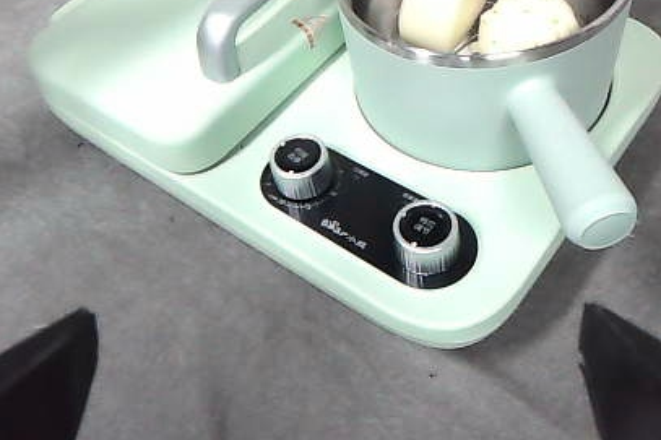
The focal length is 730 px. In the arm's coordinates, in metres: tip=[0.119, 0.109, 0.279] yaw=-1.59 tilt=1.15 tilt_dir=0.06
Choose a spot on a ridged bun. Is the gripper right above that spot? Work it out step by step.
Ridged bun: at (531, 18)
Going straight down, the gripper lands: below the image
Error right in the image ≈ 0.078 m
Error up in the image ≈ 0.256 m
Image right, in the arm's axes = (cos(yaw), sin(yaw)) = (cos(-1.59), sin(-1.59)) = (-0.019, -1.000)
Image up, in the arm's axes = (-sin(yaw), cos(yaw)) = (1.000, -0.019)
Move = error right × image right + error up × image up = 0.078 × (-0.019, -1.000) + 0.256 × (1.000, -0.019) = (0.255, -0.083) m
New position = tip + move = (0.119, 0.109) + (0.255, -0.083) = (0.374, 0.026) m
Distance to move = √(0.255² + (-0.083)²) = 0.268 m
Lined up (within 0.02 m)? 0.268 ≥ 0.02, so no
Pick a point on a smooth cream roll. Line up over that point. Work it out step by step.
Smooth cream roll: at (442, 7)
Going straight down, the gripper lands: below the image
Error right in the image ≈ 0.034 m
Error up in the image ≈ 0.275 m
Image right, in the arm's axes = (cos(yaw), sin(yaw)) = (cos(-1.59), sin(-1.59)) = (-0.019, -1.000)
Image up, in the arm's axes = (-sin(yaw), cos(yaw)) = (1.000, -0.019)
Move = error right × image right + error up × image up = 0.034 × (-0.019, -1.000) + 0.275 × (1.000, -0.019) = (0.274, -0.039) m
New position = tip + move = (0.119, 0.109) + (0.274, -0.039) = (0.393, 0.070) m
Distance to move = √(0.274² + (-0.039)²) = 0.277 m
Lined up before moving (within 0.02 m)? 0.277 ≥ 0.02, so no
